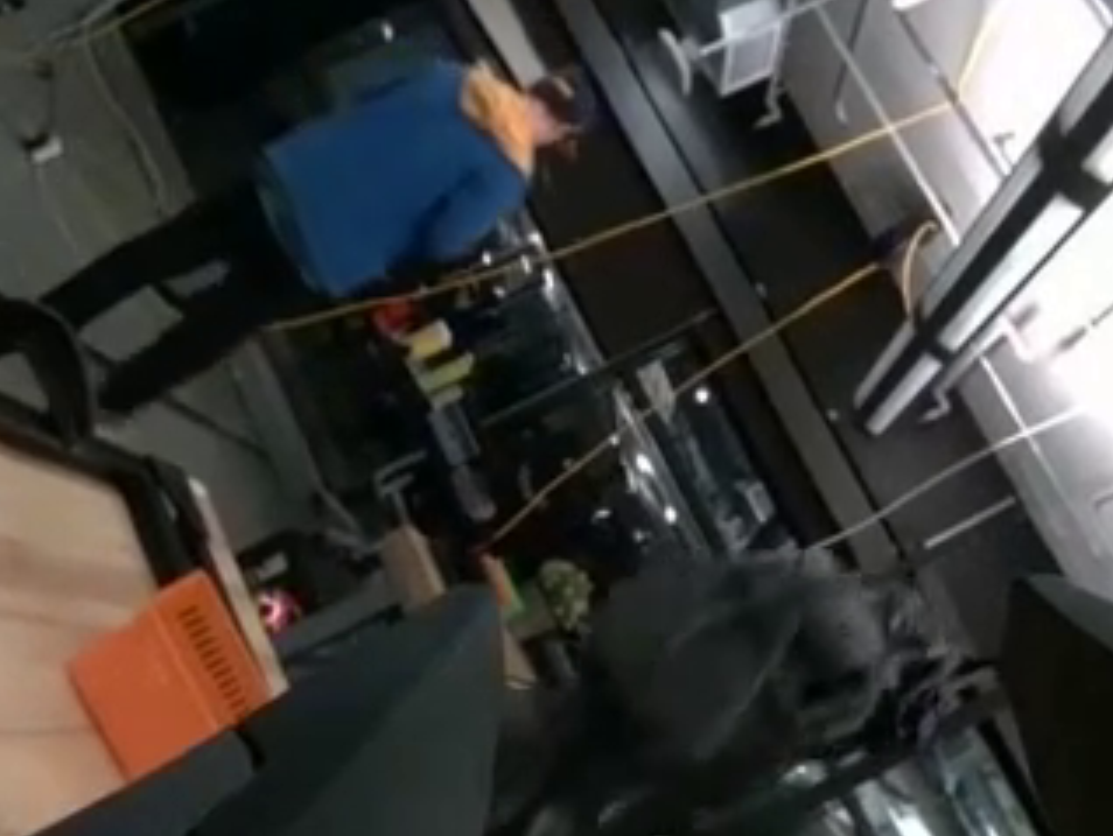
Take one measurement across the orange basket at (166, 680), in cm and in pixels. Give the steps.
Actual span ≈ 9.4 cm
Opposite edges: (94, 719), (236, 634)
Apparent span = √((236 − 94)² + (719 − 634)²) = 165 px
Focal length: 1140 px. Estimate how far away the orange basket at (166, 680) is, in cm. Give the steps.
Distance from the camera = focal length × actual span / apparent span = 1140 × 9.4 / 165 = 64.9 cm
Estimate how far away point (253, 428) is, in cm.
505.9
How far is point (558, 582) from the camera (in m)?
3.379
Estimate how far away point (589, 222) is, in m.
4.951
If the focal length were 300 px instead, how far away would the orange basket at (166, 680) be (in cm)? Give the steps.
Distance from the camera = focal length × actual span / apparent span = 300 × 9.4 / 165 = 17.1 cm
